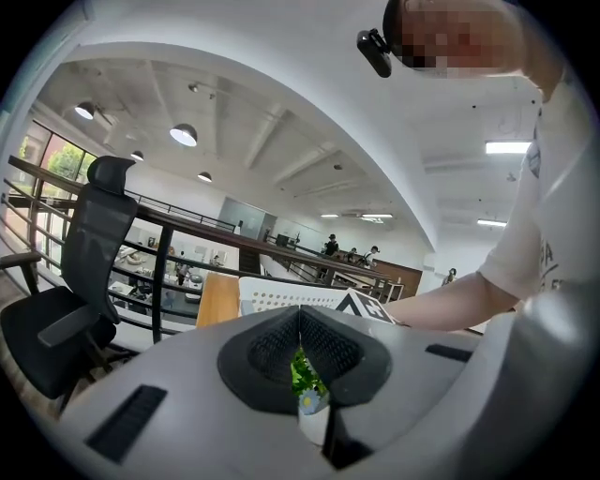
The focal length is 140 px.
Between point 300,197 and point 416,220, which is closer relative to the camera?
point 416,220

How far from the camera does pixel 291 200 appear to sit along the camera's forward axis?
6.390m

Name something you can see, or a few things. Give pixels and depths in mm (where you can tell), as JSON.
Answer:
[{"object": "flowers", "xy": [302, 376]}, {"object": "basket", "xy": [282, 299], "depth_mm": 280}]

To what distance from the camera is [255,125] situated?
3147 millimetres

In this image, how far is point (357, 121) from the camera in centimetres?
118.9

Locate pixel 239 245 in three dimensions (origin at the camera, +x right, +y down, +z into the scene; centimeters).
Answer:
(-35.6, 4.1, 81.9)

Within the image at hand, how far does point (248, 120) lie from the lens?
2996mm

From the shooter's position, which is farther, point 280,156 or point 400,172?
point 280,156

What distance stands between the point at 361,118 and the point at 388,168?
69.6 centimetres

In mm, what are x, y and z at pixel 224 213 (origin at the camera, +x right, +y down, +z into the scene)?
(-3184, -1088, 5661)

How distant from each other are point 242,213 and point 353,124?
5.713 metres

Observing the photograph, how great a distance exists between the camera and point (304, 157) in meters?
4.070

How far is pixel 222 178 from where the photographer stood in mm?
5291

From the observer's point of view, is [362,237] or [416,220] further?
[362,237]

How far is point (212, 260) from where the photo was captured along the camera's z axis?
18.057 feet

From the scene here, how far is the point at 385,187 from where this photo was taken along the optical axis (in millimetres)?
1724

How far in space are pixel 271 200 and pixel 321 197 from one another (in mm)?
2242

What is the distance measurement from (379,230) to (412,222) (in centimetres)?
326.1
